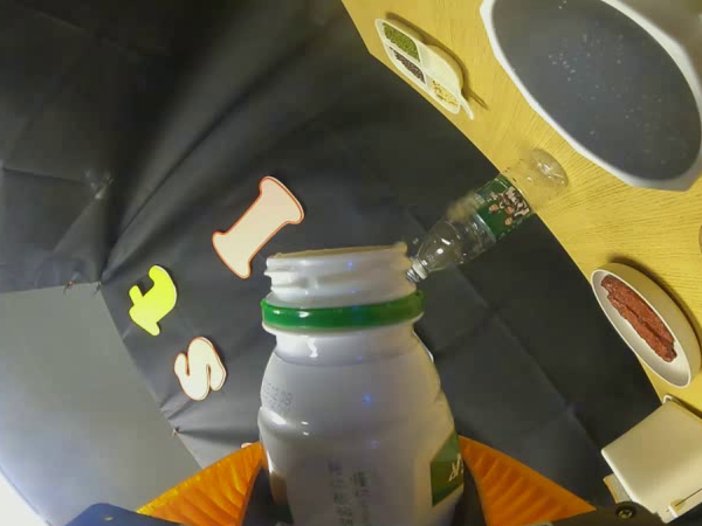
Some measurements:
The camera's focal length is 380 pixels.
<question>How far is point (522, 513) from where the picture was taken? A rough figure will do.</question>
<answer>7 cm</answer>
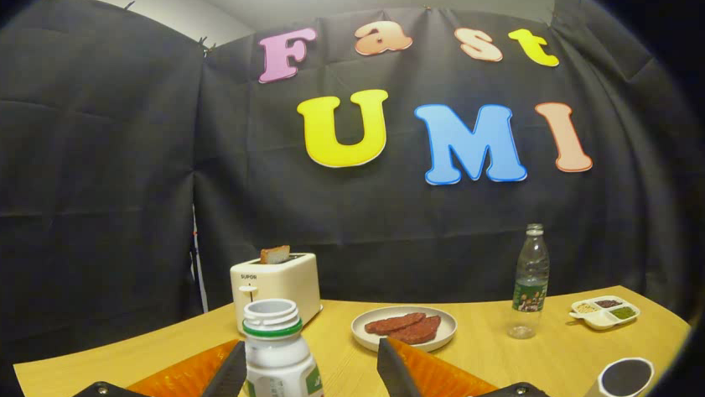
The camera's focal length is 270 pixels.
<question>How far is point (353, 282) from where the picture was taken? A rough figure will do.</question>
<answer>80 cm</answer>
